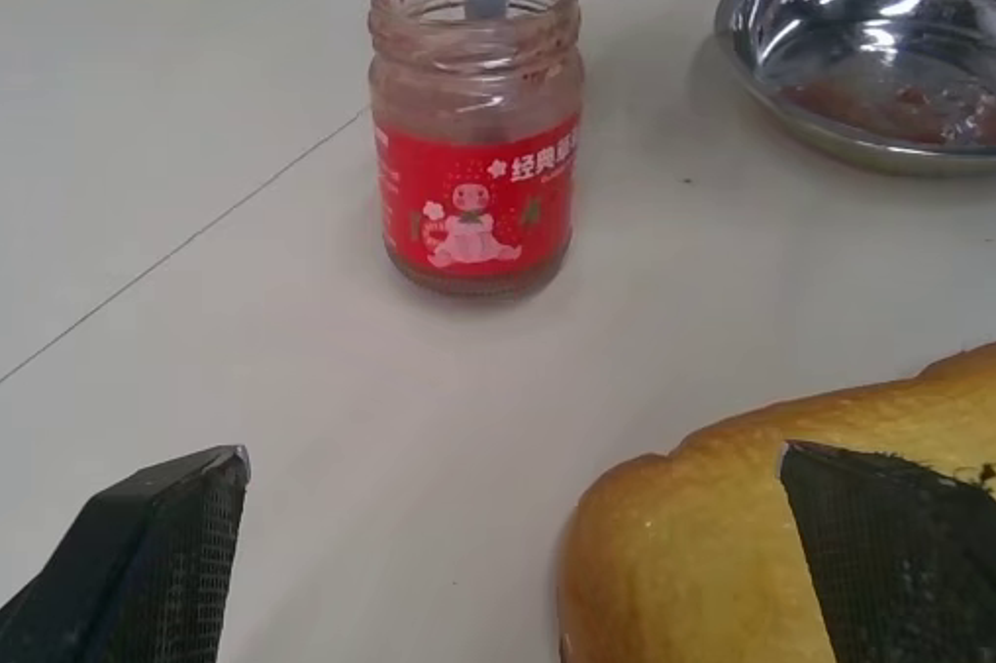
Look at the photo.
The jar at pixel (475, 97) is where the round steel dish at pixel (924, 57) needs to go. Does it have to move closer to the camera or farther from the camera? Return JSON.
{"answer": "closer"}
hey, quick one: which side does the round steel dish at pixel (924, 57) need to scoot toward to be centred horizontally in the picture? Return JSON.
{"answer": "left"}
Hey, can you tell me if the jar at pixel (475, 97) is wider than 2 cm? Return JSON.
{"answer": true}
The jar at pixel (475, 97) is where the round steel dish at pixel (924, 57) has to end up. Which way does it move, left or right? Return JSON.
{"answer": "left"}
